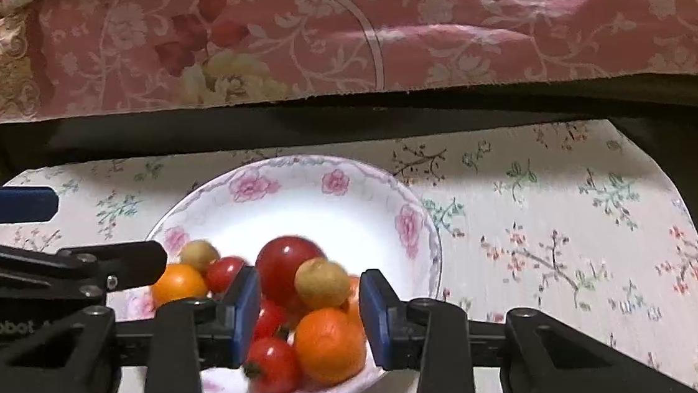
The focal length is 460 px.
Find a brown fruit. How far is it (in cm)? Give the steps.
Position in the image: (321, 283)
Opposite edges: (319, 257), (325, 308)
Size in pixels = √((325 - 319)² + (308 - 257)²) = 51 px
True size ≈ 2.5 cm
Distance = focal length × true size / size in pixels = 460 × 2.5 / 51 = 22.5 cm
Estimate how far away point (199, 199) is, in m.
0.314
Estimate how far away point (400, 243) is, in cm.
27.0
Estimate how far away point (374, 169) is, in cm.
29.7
